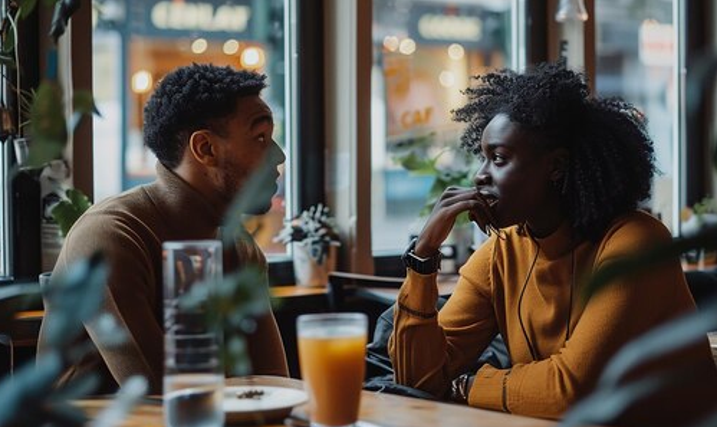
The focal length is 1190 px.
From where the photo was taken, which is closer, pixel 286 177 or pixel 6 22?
pixel 6 22

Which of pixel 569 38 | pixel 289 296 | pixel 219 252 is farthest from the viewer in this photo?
pixel 569 38

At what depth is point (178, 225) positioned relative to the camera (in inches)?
99.7

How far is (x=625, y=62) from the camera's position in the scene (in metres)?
5.97

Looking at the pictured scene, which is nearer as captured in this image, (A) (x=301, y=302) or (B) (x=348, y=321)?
(B) (x=348, y=321)

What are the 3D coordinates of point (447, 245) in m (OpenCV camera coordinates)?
(0.37, 0.13, 4.97)

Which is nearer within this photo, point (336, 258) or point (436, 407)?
point (436, 407)

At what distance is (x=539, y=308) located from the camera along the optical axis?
8.23 feet

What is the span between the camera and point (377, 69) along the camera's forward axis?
16.6 feet

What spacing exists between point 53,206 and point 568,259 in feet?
6.10

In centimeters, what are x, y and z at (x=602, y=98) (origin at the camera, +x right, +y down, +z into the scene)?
(56, -26, 270)

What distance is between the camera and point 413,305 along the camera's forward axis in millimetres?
2583

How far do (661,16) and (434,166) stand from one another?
1.85 m

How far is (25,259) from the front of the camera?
3980 millimetres

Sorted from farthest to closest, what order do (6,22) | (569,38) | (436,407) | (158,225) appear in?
(569,38) → (6,22) → (158,225) → (436,407)

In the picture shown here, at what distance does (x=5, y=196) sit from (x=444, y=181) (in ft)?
6.16

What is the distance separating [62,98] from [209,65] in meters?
1.80

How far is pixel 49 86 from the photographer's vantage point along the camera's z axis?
1.03 meters

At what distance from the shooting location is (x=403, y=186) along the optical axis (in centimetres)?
511

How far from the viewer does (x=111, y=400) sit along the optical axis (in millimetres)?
1978

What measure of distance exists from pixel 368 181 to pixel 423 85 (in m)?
0.68

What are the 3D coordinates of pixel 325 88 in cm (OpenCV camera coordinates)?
(-14, -51, 487)

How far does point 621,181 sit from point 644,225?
10 centimetres
